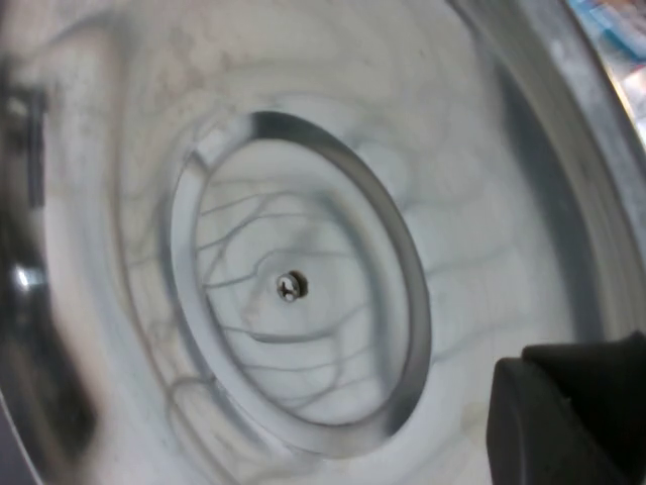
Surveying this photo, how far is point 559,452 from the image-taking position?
7.9 centimetres

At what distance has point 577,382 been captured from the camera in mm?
107

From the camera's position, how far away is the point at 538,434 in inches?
3.28

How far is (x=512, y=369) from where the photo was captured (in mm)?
105

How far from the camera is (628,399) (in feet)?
0.31

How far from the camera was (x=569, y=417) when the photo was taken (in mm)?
88

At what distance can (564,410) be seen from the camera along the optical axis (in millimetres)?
90

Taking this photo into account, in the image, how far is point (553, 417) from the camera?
0.09m
